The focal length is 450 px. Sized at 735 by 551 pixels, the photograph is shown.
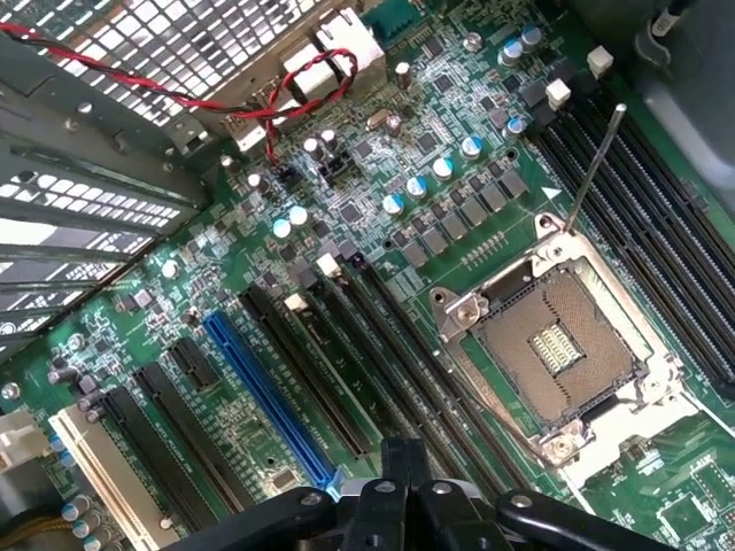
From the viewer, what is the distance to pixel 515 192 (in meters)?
0.191

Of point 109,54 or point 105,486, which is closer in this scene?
point 109,54

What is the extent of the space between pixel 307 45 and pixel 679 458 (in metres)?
0.234

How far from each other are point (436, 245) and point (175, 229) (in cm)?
12.0

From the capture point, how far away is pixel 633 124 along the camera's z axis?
19.0 centimetres

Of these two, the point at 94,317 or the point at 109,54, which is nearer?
the point at 109,54

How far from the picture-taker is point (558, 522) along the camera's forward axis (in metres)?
0.085

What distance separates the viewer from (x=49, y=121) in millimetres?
123

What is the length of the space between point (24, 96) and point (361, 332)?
0.460 ft

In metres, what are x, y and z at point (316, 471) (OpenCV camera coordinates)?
(-0.022, 0.083, 0.197)

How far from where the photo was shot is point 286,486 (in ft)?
0.686

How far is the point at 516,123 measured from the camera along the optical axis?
7.46 inches

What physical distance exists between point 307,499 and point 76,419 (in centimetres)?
16.3

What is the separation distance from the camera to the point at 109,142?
151 mm

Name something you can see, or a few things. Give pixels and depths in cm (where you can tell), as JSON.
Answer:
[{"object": "red wire", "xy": [265, 113]}, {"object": "bare processor socket", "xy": [557, 344], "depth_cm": 19.8}]

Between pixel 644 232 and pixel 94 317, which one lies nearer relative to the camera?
pixel 644 232

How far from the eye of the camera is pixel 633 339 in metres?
0.195

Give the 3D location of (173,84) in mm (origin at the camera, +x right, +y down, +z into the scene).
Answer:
(-67, -68, 155)
